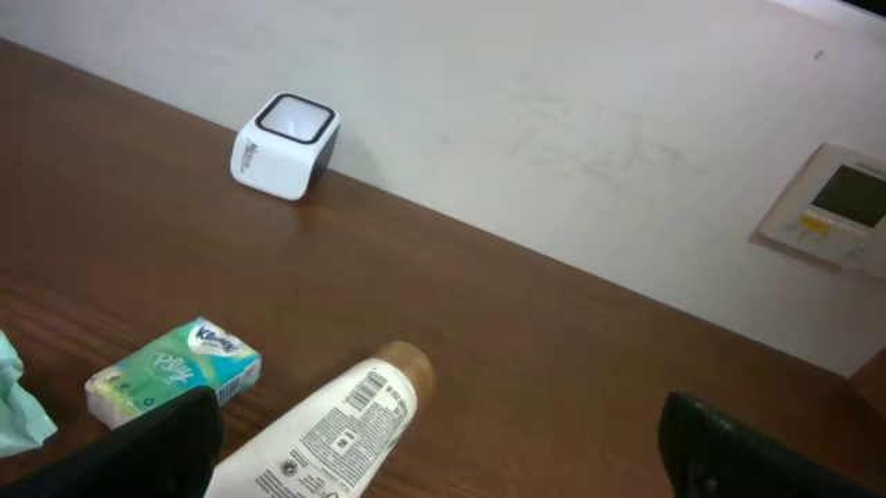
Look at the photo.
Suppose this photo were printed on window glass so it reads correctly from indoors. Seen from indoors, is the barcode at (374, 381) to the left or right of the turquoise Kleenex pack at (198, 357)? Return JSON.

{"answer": "right"}

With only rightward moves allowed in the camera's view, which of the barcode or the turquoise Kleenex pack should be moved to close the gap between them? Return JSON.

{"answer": "the turquoise Kleenex pack"}

